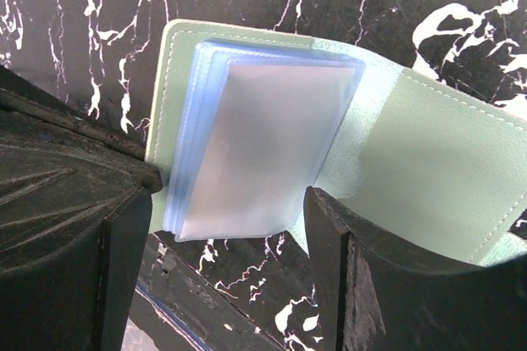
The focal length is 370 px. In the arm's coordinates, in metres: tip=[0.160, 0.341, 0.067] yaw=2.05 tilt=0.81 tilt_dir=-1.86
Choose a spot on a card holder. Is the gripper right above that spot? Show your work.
Card holder: at (440, 166)
Spot straight below the gripper: (237, 187)
Offset right in the picture ~ 0.070 m
Offset up in the picture ~ 0.015 m
Picture right, in the arm's axes = (cos(yaw), sin(yaw)) = (cos(2.05), sin(2.05)) = (-0.461, 0.887)
Picture up, in the arm's axes = (-sin(yaw), cos(yaw)) = (-0.887, -0.461)
Move = offset right * picture right + offset up * picture up = 0.070 * (-0.461, 0.887) + 0.015 * (-0.887, -0.461) = (-0.046, 0.055) m
New position = tip + move = (0.160, 0.341) + (-0.046, 0.055) = (0.114, 0.396) m
Length of the move = sqrt((-0.046)**2 + 0.055**2) = 0.072 m
Lined up (within 0.02 m)? 0.072 >= 0.02, so no
